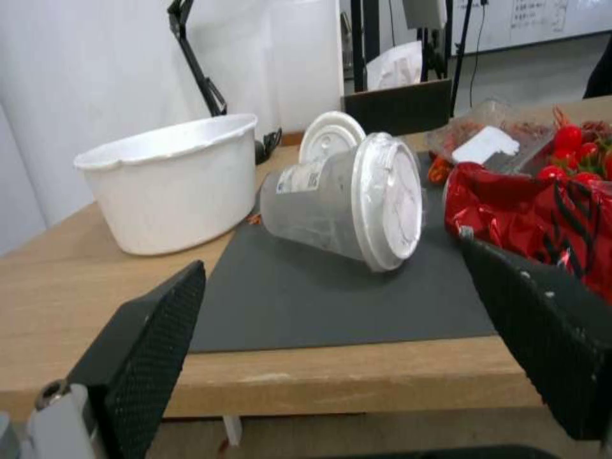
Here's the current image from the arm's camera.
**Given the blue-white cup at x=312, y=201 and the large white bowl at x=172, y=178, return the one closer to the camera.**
blue-white cup

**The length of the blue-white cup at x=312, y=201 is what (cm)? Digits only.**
12.9

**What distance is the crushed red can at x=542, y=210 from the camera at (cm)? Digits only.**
21.6

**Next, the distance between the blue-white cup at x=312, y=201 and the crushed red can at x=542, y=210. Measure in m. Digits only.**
0.169

